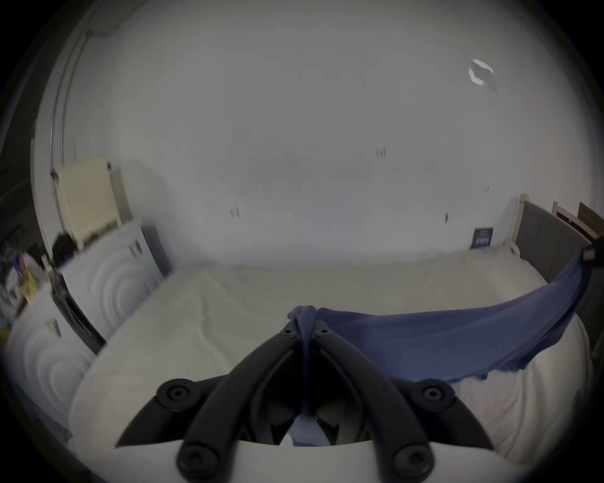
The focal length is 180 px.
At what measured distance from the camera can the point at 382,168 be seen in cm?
60.9

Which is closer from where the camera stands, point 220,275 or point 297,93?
point 297,93

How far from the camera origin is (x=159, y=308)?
1.806 feet

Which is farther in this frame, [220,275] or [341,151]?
[220,275]

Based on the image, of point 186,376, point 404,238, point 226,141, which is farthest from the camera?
point 404,238

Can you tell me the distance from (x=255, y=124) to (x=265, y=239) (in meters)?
0.502

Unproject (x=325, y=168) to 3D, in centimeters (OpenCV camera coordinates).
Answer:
(8.8, -28.1, 64.1)

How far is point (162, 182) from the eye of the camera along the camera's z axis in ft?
2.443

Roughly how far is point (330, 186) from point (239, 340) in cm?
61.7

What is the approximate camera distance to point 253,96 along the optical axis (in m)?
0.536

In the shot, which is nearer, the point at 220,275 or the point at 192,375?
the point at 192,375

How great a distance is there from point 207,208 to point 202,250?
264 mm

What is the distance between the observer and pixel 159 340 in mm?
414

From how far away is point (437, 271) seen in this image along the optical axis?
58.9 cm

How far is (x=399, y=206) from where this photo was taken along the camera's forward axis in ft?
2.171

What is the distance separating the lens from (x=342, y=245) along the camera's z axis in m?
0.773

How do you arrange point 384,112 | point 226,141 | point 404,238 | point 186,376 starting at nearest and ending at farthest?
1. point 186,376
2. point 384,112
3. point 226,141
4. point 404,238

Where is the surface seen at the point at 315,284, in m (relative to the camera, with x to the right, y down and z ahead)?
(0.050, 0.156, 0.640)

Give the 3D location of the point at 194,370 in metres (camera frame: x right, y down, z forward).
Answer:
(-0.285, 0.342, 0.337)

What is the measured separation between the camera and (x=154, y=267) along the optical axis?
830 mm

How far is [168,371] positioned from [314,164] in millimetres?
845

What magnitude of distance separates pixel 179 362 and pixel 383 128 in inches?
40.18

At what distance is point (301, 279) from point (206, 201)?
575mm
